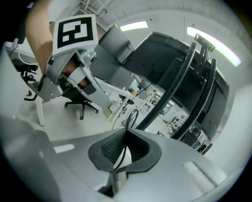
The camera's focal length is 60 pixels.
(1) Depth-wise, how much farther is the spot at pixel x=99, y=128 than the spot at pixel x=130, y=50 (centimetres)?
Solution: 26.5
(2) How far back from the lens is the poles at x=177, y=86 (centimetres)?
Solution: 26.0
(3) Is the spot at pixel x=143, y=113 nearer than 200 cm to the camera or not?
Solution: no
